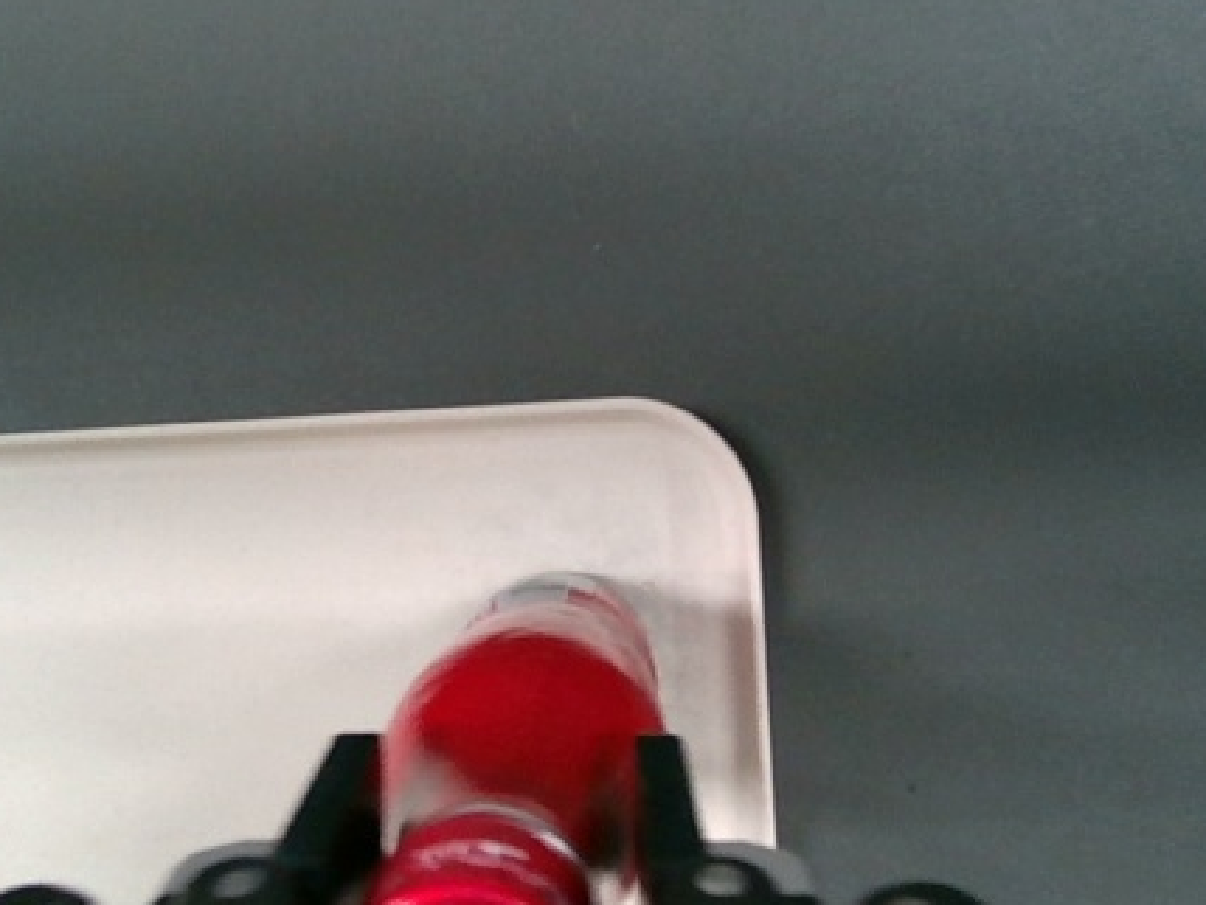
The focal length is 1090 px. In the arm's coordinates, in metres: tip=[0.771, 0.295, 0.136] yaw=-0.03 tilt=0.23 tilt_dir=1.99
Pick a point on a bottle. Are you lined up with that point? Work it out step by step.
Bottle: pixel (504, 802)
Going straight down, the gripper lands at: (490, 795)
Error right in the image ≈ 0.006 m
Error up in the image ≈ 0.005 m
Image right, in the arm's axes = (cos(yaw), sin(yaw)) = (cos(-0.03), sin(-0.03)) = (1.000, -0.030)
Image up, in the arm's axes = (-sin(yaw), cos(yaw)) = (0.030, 1.000)
Move = error right × image right + error up × image up = 0.006 × (1.000, -0.030) + 0.005 × (0.030, 1.000) = (0.006, 0.005) m
Goal = tip + move = (0.771, 0.295) + (0.006, 0.005) = (0.777, 0.300) m
Length of the move = √(0.006² + 0.005²) = 0.008 m
Lined up (within 0.02 m)? 0.008 < 0.02, so yes
